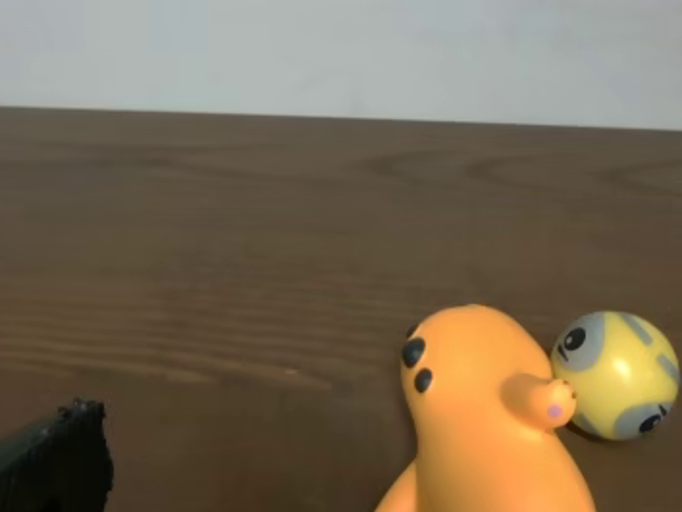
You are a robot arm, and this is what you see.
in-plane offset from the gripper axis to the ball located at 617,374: right: 95 mm and down: 107 mm
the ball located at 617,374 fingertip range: 201 mm
